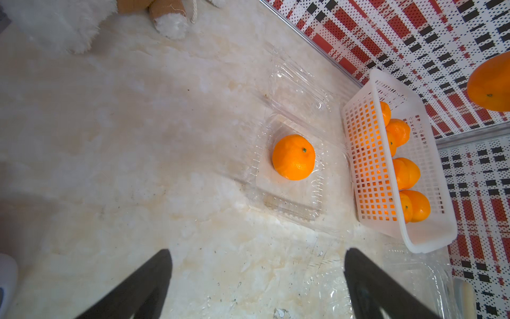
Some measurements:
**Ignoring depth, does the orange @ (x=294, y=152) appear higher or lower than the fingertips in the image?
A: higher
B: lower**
A

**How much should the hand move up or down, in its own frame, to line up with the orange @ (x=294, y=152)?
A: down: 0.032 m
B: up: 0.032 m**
A

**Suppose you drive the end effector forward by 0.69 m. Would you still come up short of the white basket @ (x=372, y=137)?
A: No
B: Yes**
A

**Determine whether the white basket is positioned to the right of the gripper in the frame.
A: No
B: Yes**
B

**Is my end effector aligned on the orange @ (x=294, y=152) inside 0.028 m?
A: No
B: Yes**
A

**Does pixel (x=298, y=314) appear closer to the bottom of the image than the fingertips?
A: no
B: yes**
B

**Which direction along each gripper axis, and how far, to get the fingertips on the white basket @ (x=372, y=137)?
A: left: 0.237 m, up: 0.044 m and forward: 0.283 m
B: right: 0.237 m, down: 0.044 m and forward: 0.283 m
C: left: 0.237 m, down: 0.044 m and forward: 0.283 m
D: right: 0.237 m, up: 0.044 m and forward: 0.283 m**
B

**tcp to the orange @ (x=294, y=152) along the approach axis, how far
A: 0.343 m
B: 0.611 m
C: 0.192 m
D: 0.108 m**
C

